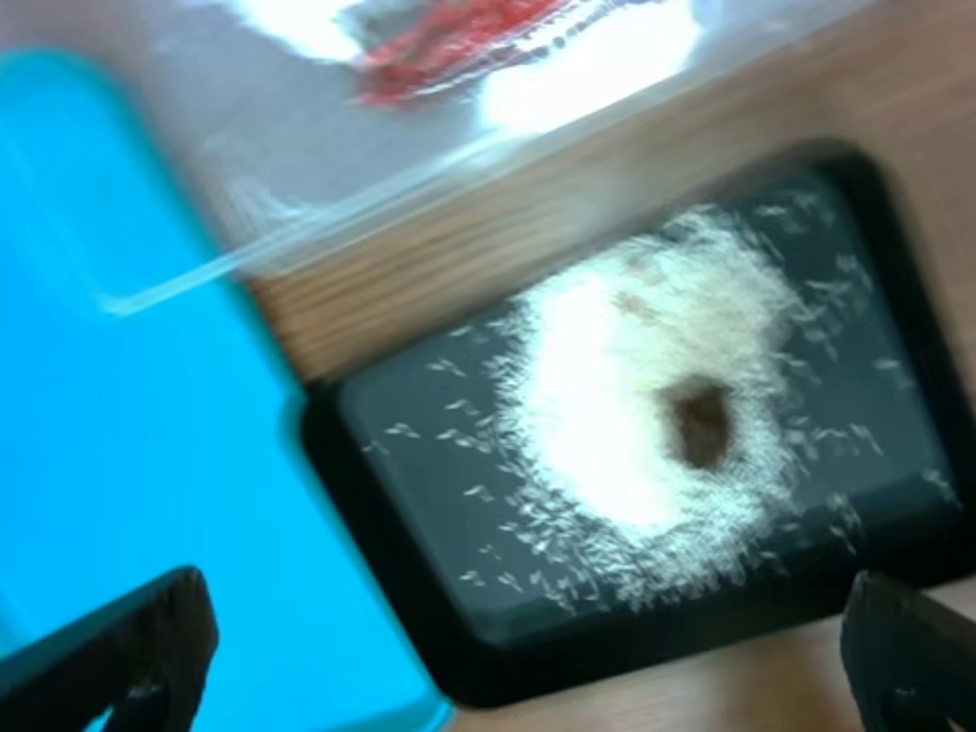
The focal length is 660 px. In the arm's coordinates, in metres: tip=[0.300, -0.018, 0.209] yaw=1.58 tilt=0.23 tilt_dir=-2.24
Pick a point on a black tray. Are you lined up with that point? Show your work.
Black tray: pixel (899, 511)
Where the gripper would land: (615, 311)
Offset right in the image ≈ 0.132 m
Offset up in the image ≈ -0.087 m
Image right, in the arm's axes = (cos(yaw), sin(yaw)) = (cos(1.58), sin(1.58)) = (-0.009, 1.000)
Image up, in the arm's axes = (-sin(yaw), cos(yaw)) = (-1.000, -0.009)
Move = offset right * image right + offset up * image up = 0.132 * (-0.009, 1.000) + (-0.087) * (-1.000, -0.009) = (0.086, 0.133) m
Goal = tip + move = (0.300, -0.018) + (0.086, 0.133) = (0.386, 0.115) m
Length of the move = sqrt(0.086^2 + 0.133^2) = 0.158 m
Lined up (within 0.02 m)? 0.158 >= 0.02, so no
